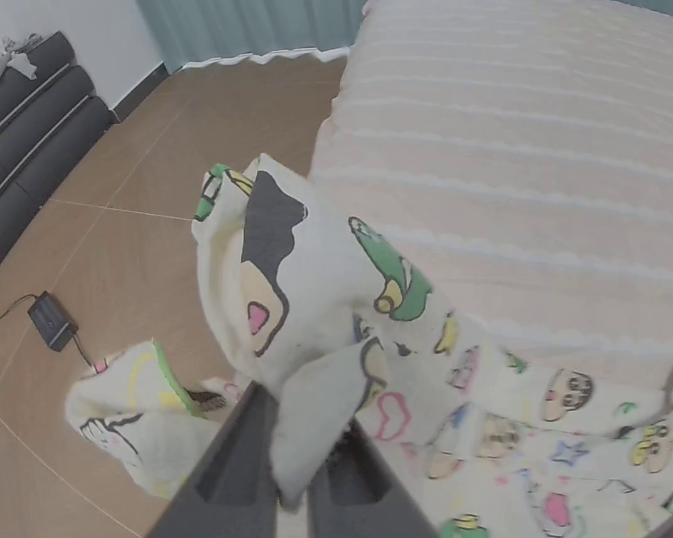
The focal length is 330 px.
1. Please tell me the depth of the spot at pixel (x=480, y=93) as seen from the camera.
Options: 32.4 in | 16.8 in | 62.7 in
16.8 in
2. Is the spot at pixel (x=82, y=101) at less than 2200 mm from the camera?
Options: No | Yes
Yes
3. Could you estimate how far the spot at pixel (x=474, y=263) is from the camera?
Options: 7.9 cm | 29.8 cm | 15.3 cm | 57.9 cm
29.8 cm
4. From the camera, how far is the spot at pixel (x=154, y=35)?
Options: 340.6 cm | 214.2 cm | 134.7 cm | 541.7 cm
134.7 cm
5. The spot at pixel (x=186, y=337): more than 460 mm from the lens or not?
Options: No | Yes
Yes
